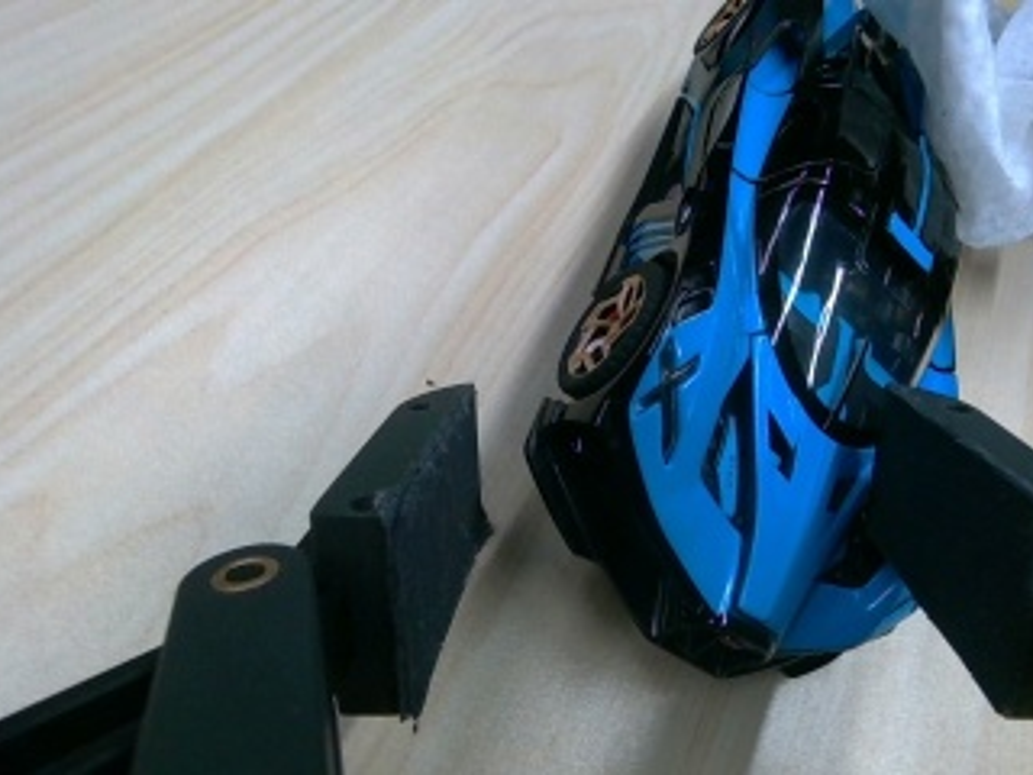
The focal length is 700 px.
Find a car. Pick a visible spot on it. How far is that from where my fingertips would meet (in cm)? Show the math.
Where the fingertips would meet: at (676, 434), depth ≈ 11.4 cm
Car: at (766, 314), depth ≈ 8.6 cm
Ahead = object depth - fingertip depth = 8.6 - 11.4 = -2.8 cm
Right of the fingertips ≈ 0.9 cm
Down from the fingertips ≈ -1.6 cm
Distance = √(ahead² + right² + down²) = √((-2.8)² + 0.9² + (-1.6)²) = 3.3 cm
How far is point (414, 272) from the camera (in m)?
0.142
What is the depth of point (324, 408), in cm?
12.4
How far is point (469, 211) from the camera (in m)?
0.154
